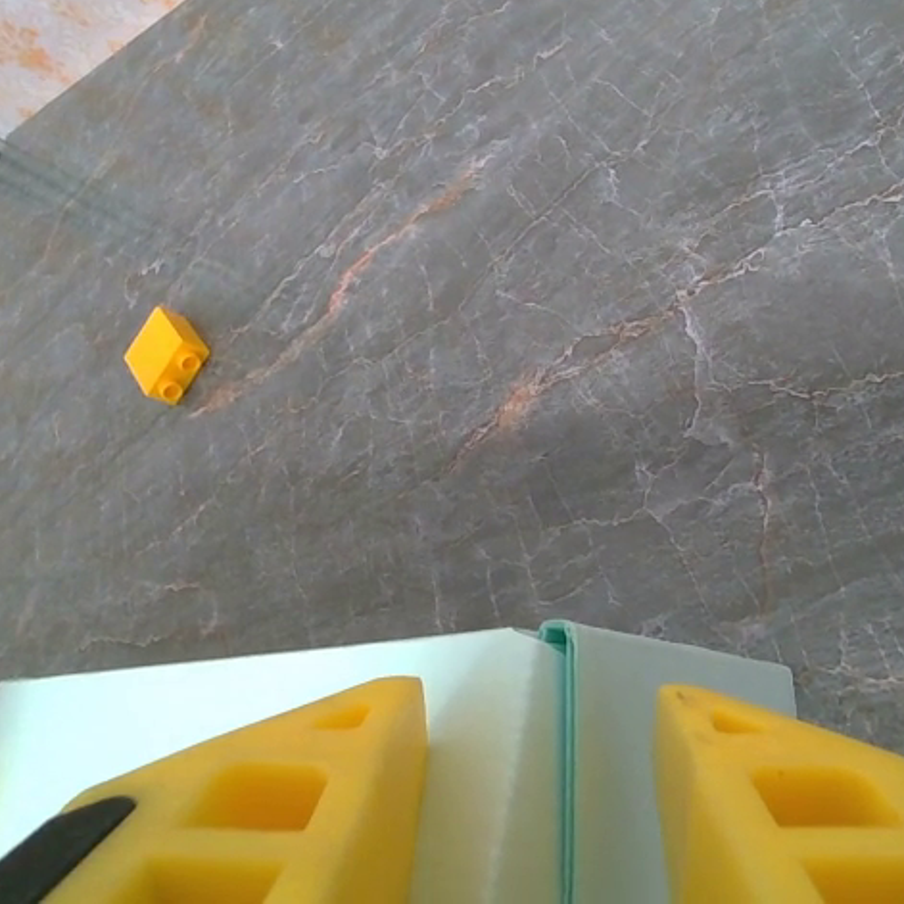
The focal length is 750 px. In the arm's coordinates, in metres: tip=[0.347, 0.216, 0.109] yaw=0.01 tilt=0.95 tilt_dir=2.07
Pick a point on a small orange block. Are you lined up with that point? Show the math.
Small orange block: pixel (167, 354)
Spot straight below the gripper: (548, 719)
Error right in the image ≈ -0.261 m
Error up in the image ≈ 0.154 m
Image right, in the arm's axes = (cos(yaw), sin(yaw)) = (cos(0.01), sin(0.01)) = (1.000, 0.010)
Image up, in the arm's axes = (-sin(yaw), cos(yaw)) = (-0.010, 1.000)
Move = error right × image right + error up × image up = -0.261 × (1.000, 0.010) + 0.154 × (-0.010, 1.000) = (-0.263, 0.151) m
Target = tip + move = (0.347, 0.216) + (-0.263, 0.151) = (0.084, 0.367) m
Length of the move = √((-0.263)² + 0.151²) = 0.303 m
Lined up (within 0.02 m)? 0.303 ≥ 0.02, so no
